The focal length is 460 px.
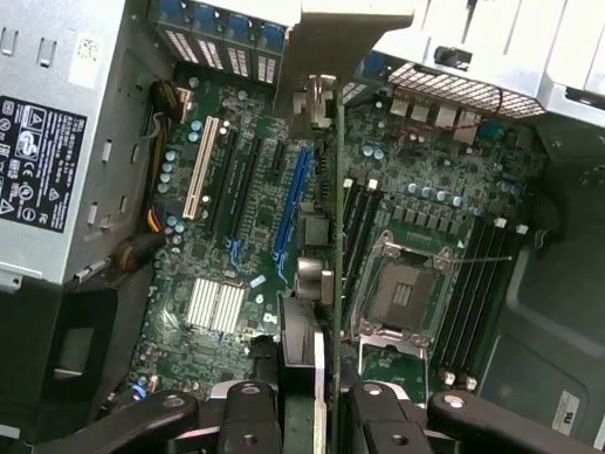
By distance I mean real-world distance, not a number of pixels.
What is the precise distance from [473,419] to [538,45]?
0.418 meters

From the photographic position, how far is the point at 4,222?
23.8cm

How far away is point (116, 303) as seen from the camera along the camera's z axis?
0.918 feet

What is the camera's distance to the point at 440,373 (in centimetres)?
40.8

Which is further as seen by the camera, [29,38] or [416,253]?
[416,253]

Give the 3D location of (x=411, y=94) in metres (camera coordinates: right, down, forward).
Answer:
(0.086, -0.105, 0.368)

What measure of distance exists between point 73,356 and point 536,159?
1.292 ft

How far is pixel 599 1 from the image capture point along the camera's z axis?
0.420 meters

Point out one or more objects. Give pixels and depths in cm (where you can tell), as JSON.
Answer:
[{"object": "motherboard", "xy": [254, 227], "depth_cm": 39.4}, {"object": "gpu", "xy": [331, 227]}]

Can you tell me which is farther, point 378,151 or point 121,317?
point 378,151

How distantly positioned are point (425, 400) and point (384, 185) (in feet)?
0.653

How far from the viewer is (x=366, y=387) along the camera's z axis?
115mm

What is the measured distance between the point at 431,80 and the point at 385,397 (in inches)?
10.50

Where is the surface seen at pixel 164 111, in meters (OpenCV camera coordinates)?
(-0.098, -0.082, 0.320)

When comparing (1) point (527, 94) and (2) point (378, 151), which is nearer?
(1) point (527, 94)

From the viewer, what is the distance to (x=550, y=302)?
0.369 meters

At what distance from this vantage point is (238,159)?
0.387 m

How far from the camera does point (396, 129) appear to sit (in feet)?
1.297
